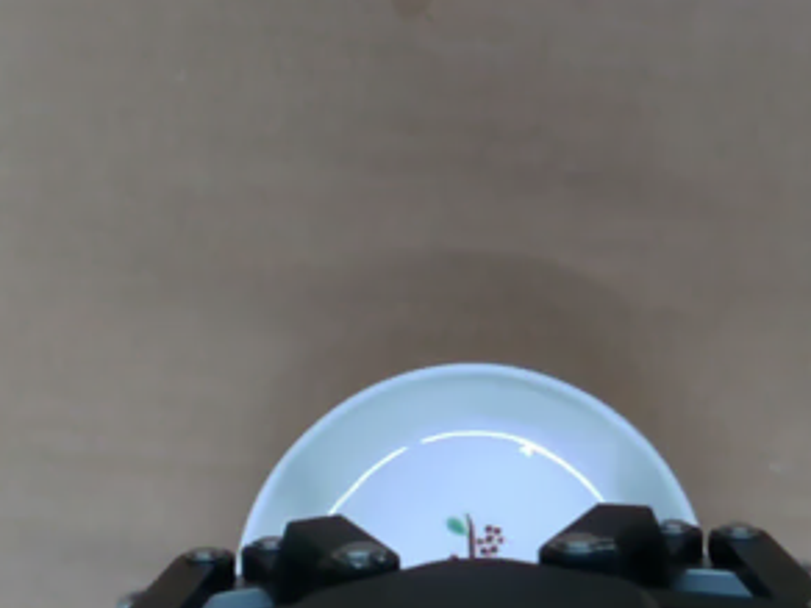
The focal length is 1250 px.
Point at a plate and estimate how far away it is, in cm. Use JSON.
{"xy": [473, 453], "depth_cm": 28.1}
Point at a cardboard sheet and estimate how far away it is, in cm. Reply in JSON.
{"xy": [626, 37], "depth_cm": 27.6}
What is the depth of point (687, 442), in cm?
28.9
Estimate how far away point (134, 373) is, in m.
0.289
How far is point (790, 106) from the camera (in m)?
0.278
